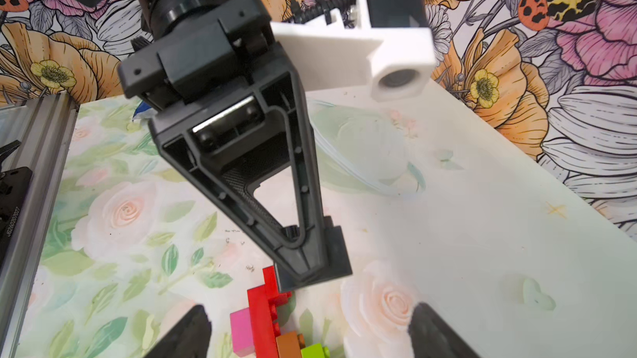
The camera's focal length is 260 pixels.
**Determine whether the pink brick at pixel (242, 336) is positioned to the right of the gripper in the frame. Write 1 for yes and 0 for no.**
0

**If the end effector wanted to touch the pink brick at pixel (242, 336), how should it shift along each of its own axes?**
left 0.064 m, down 0.155 m, forward 0.089 m

